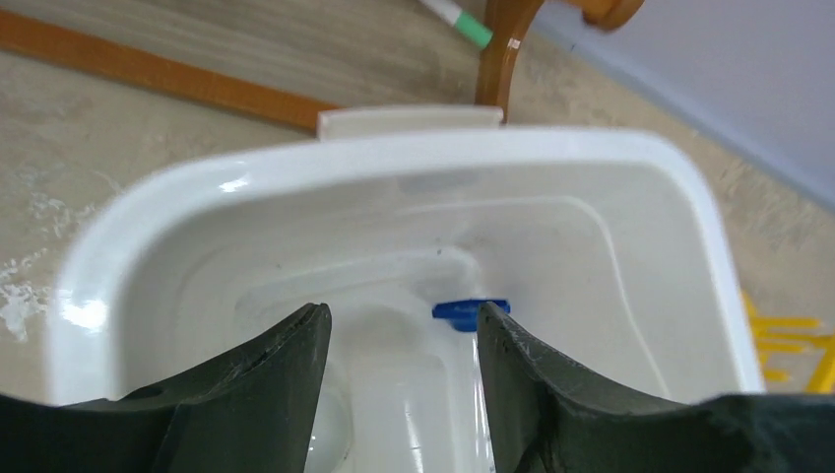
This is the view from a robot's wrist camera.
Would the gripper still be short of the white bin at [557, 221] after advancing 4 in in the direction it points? no
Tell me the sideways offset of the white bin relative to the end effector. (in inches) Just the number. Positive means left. -3.2
